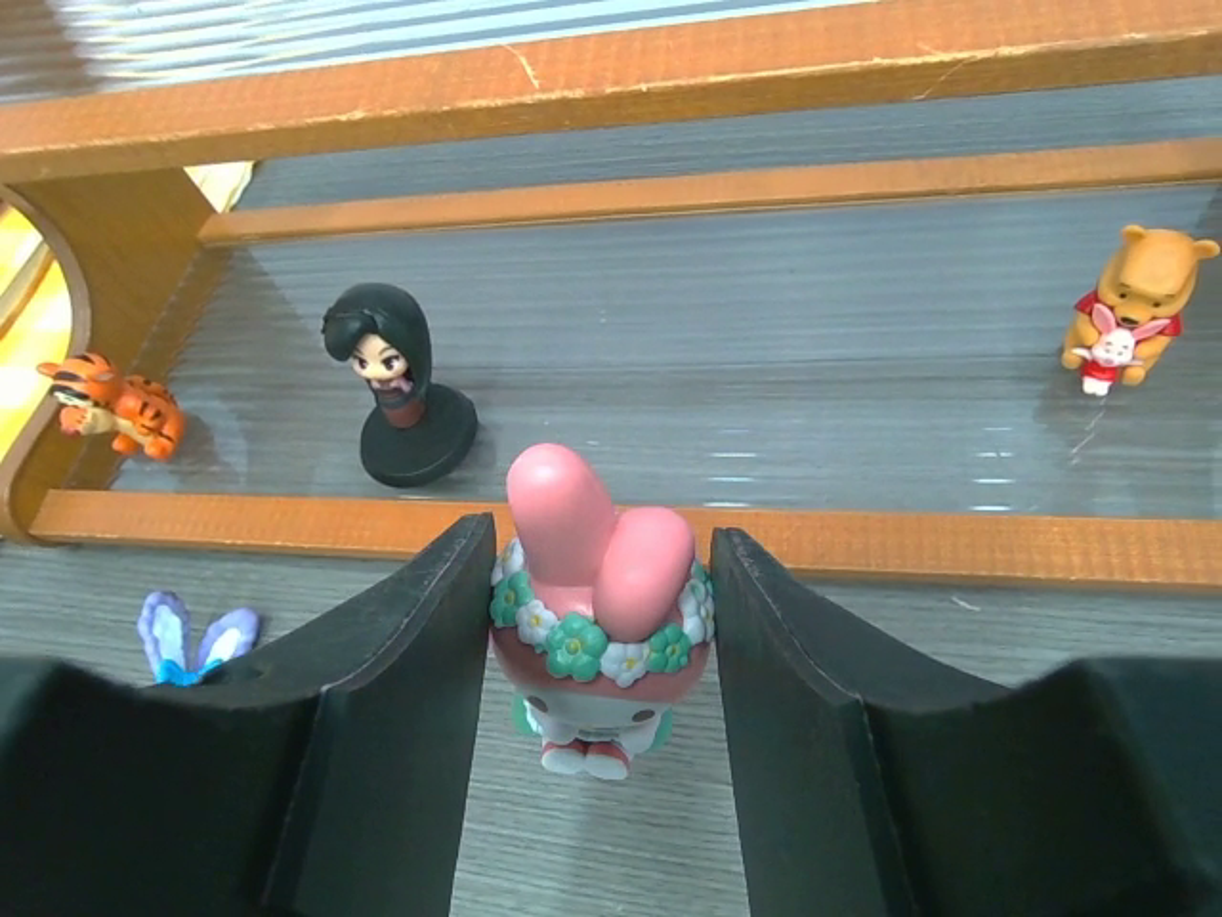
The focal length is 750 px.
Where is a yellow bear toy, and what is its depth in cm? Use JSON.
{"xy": [1131, 304], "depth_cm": 22.2}
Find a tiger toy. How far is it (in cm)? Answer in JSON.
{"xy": [113, 405], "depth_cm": 28.3}
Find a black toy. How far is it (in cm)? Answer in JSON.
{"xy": [398, 383], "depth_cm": 27.1}
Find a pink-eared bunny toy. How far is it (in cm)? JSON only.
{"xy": [594, 619], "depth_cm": 12.9}
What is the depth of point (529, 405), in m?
0.30
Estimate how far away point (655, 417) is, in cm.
28.9
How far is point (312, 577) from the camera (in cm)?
28.4
